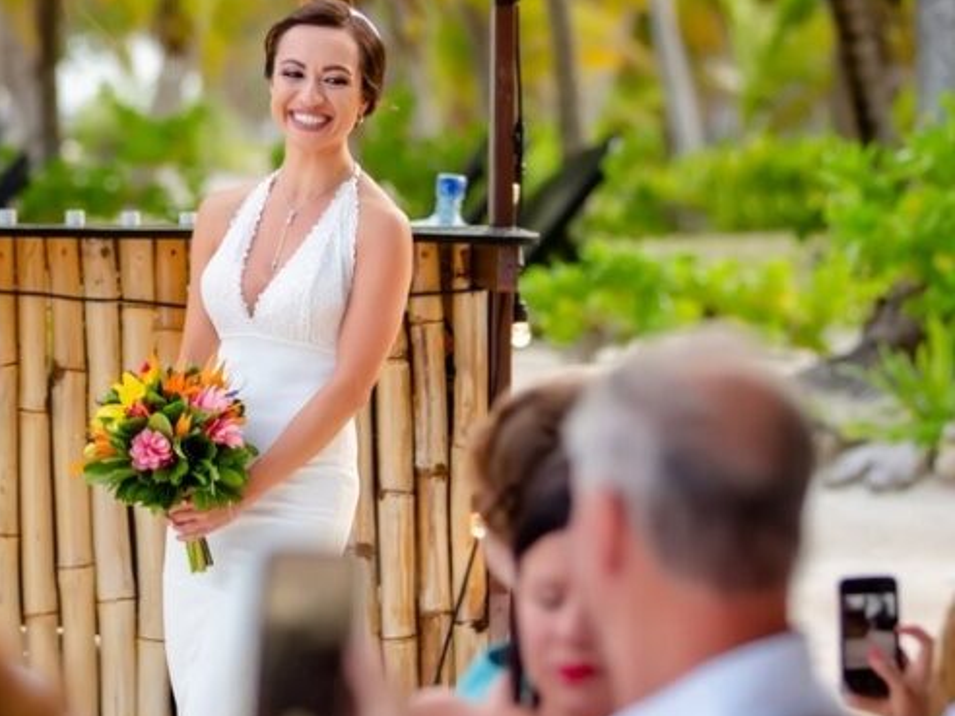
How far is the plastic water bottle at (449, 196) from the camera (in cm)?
1002.5
